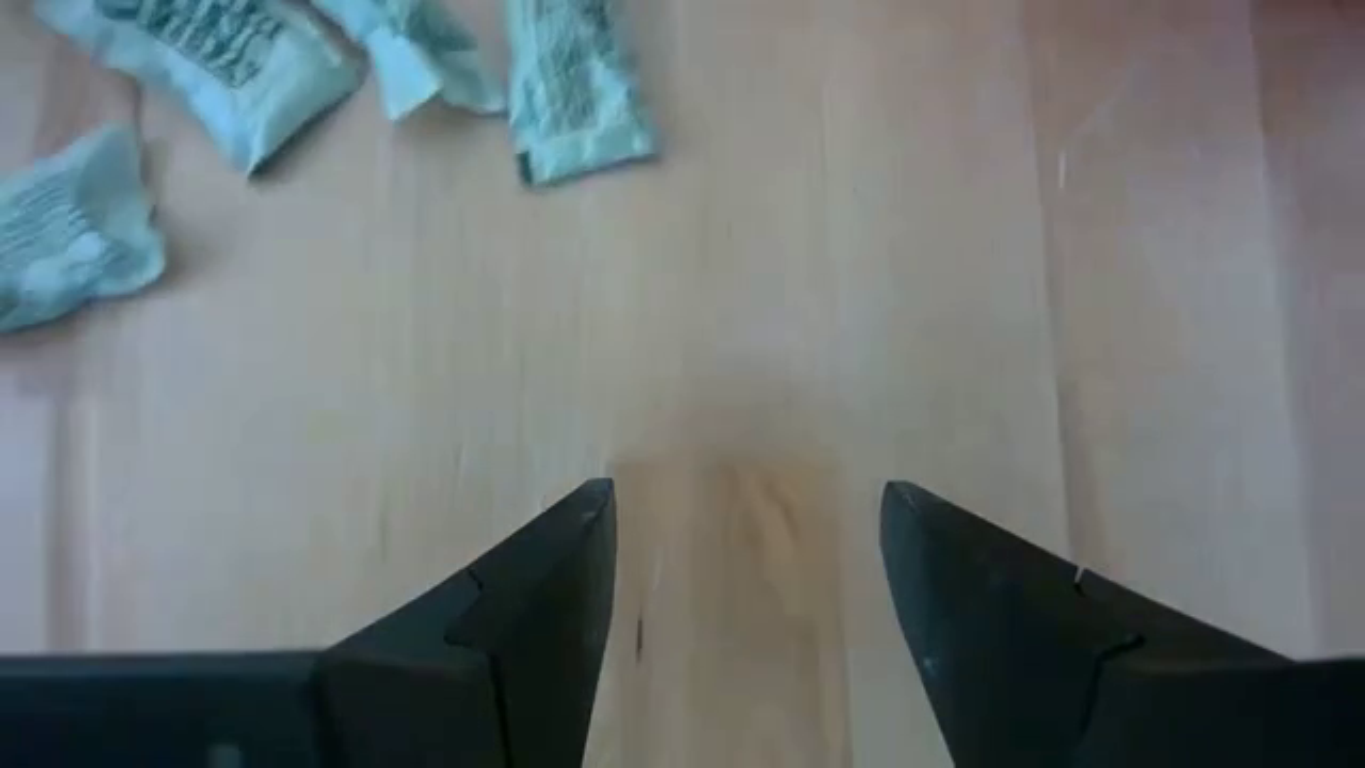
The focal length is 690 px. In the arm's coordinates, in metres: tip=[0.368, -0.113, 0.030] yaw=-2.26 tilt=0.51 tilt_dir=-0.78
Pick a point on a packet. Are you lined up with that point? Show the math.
Packet: pixel (82, 254)
Going straight down, the gripper lands at: (738, 508)
Gap right in the image ≈ -0.119 m
Gap up in the image ≈ 0.046 m
Image right, in the arm's axes = (cos(yaw), sin(yaw)) = (cos(-2.26), sin(-2.26)) = (-0.636, -0.772)
Image up, in the arm's axes = (-sin(yaw), cos(yaw)) = (0.772, -0.636)
Move = gap right · image right + gap up · image up = -0.119 · (-0.636, -0.772) + 0.046 · (0.772, -0.636) = (0.111, 0.063) m
Goal = tip + move = (0.368, -0.113) + (0.111, 0.063) = (0.479, -0.050) m
Distance to move = √(0.111² + 0.063²) = 0.128 m
Lined up (within 0.02 m)? 0.128 ≥ 0.02, so no
